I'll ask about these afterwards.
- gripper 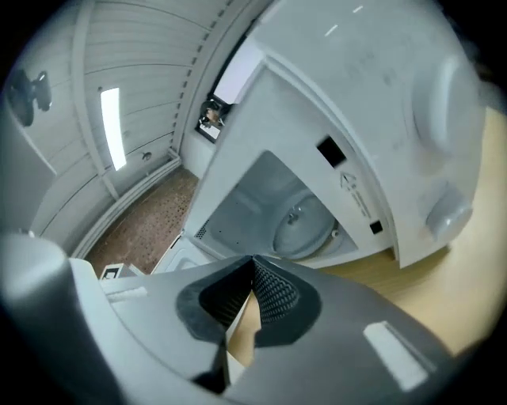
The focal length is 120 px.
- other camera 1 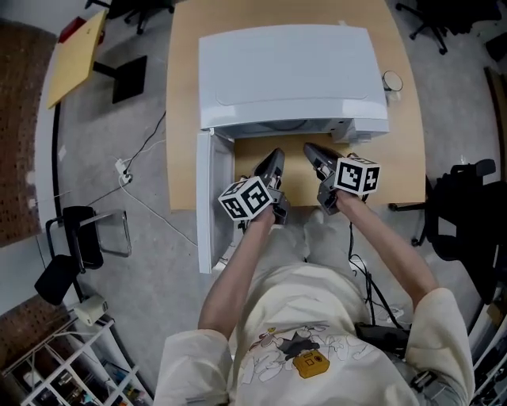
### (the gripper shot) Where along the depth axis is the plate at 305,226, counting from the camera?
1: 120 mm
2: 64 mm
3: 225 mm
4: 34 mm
3

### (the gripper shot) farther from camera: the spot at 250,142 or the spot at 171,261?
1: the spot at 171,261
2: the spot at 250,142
1

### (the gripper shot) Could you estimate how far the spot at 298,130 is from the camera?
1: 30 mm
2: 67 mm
2

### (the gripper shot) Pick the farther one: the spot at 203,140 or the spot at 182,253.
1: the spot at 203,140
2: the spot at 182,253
1

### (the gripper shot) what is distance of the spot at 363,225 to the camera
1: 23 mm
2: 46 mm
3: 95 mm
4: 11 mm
3

